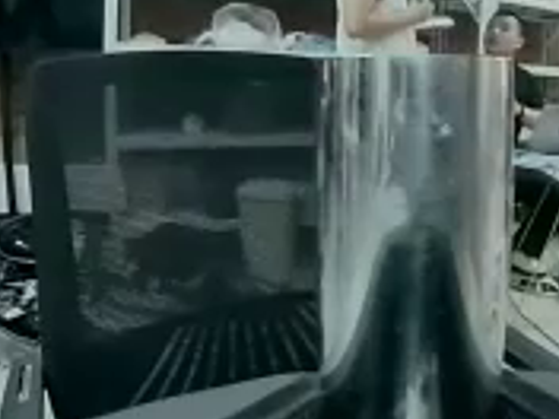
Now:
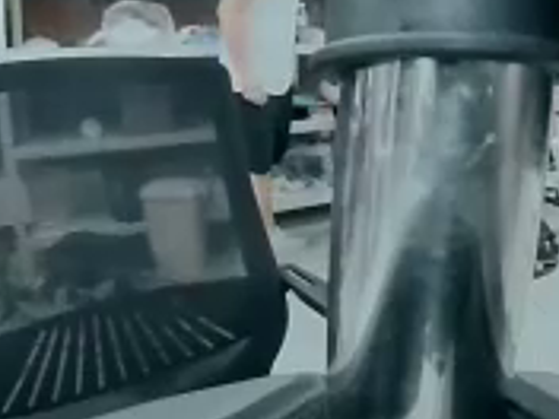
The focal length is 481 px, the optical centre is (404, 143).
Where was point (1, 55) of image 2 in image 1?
[111, 46]
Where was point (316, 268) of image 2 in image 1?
hidden
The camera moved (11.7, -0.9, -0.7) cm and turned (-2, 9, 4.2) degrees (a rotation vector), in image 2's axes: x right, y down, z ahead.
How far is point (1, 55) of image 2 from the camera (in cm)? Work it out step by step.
Match in image 1: (111, 46)
Lens distortion: too large to triangulate
Depth ≈ 175.9 cm
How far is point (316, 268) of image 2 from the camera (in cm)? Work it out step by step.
Match in image 1: hidden, so can't triangulate
Depth ≈ 228.3 cm
